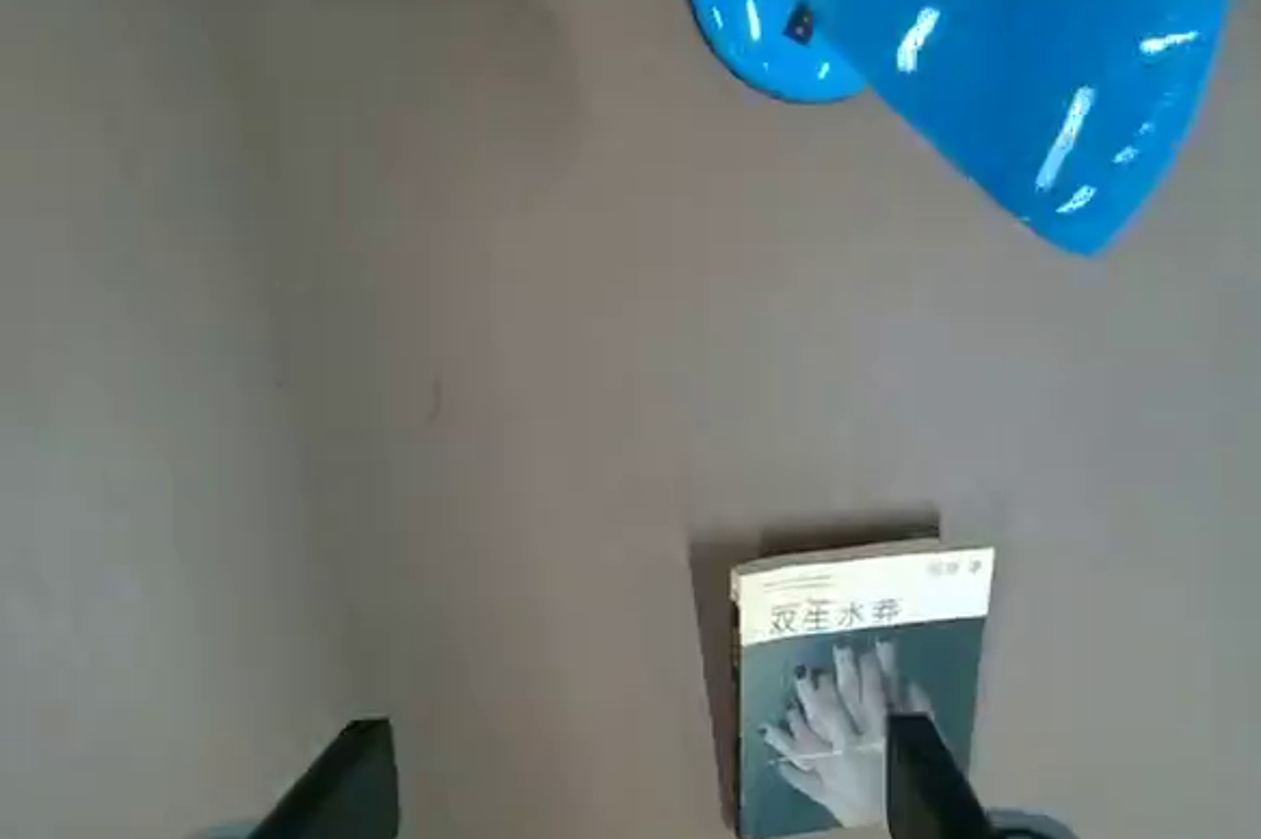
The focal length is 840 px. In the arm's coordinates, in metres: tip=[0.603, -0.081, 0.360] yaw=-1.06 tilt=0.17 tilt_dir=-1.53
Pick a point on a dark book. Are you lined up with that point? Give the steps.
Dark book: at (855, 686)
Spot straight below the gripper: (590, 407)
Gap right in the image ≈ 0.164 m
Gap up in the image ≈ -0.186 m
Image right, in the arm's axes = (cos(yaw), sin(yaw)) = (cos(-1.06), sin(-1.06)) = (0.489, -0.872)
Image up, in the arm's axes = (-sin(yaw), cos(yaw)) = (0.872, 0.489)
Move = gap right * image right + gap up * image up = 0.164 * (0.489, -0.872) + (-0.186) * (0.872, 0.489) = (-0.082, -0.234) m
Target = tip + move = (0.603, -0.081) + (-0.082, -0.234) = (0.521, -0.315) m
Length of the move = sqrt((-0.082)^2 + (-0.234)^2) = 0.248 m
Lined up (within 0.02 m)? 0.248 >= 0.02, so no
